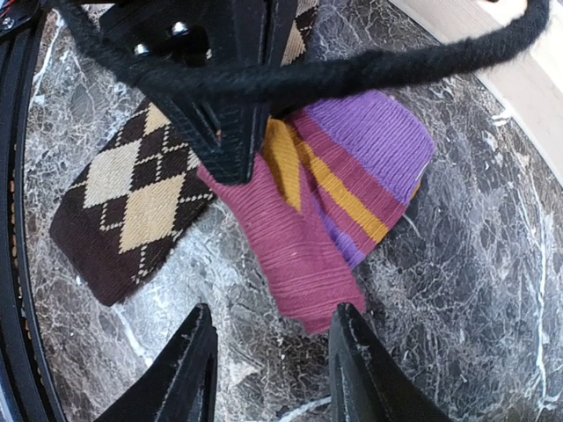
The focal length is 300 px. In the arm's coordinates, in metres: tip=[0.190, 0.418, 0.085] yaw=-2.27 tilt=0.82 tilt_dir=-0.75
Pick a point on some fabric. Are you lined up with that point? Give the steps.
Fabric: pixel (121, 215)
Spot straight below the gripper: (269, 299)
Error right in the image ≈ -0.082 m
Error up in the image ≈ 0.042 m
Image right, in the arm's axes = (cos(yaw), sin(yaw)) = (cos(-2.27), sin(-2.27)) = (-0.644, -0.765)
Image up, in the arm's axes = (-sin(yaw), cos(yaw)) = (0.765, -0.644)
Move = error right · image right + error up · image up = -0.082 · (-0.644, -0.765) + 0.042 · (0.765, -0.644) = (0.085, 0.036) m
Goal = tip + move = (0.190, 0.418) + (0.085, 0.036) = (0.275, 0.454) m
Distance to move = √(0.085² + 0.036²) = 0.092 m
Lined up (within 0.02 m)? 0.092 ≥ 0.02, so no
